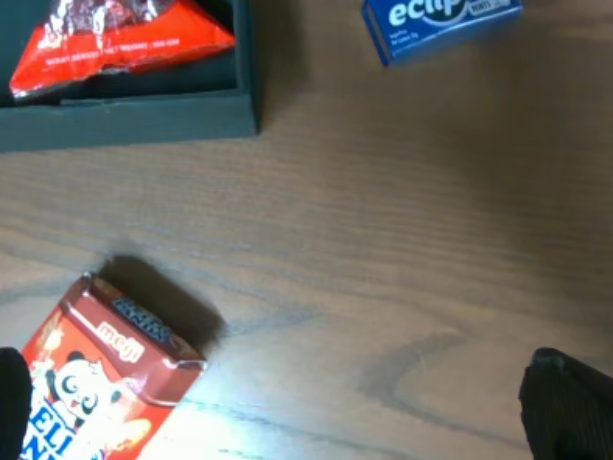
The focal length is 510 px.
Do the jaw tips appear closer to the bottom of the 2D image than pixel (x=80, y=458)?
no
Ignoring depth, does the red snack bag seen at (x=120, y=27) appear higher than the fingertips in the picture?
yes
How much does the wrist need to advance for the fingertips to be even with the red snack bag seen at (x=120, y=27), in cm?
17.9 cm
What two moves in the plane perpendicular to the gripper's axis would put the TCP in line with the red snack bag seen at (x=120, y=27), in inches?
2.9 in to the left; 1.9 in up
